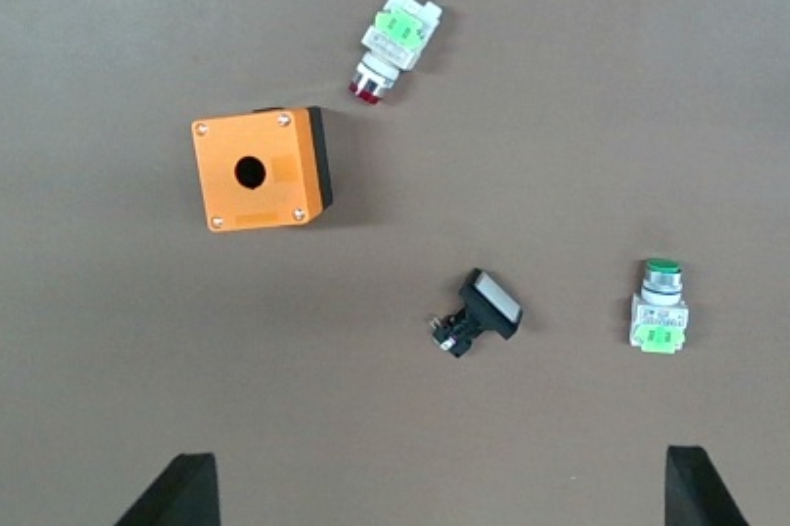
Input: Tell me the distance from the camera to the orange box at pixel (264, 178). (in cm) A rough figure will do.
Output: 50 centimetres
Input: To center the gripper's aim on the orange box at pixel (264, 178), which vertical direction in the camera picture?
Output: up
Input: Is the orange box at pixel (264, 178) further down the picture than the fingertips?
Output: no
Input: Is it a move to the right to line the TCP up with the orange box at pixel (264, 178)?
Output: no
